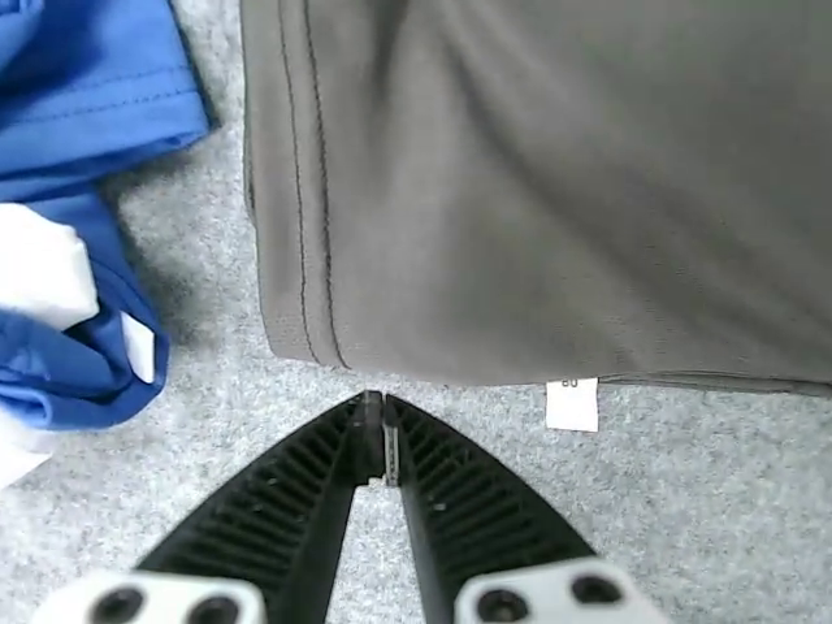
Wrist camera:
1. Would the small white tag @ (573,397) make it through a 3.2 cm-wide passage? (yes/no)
yes
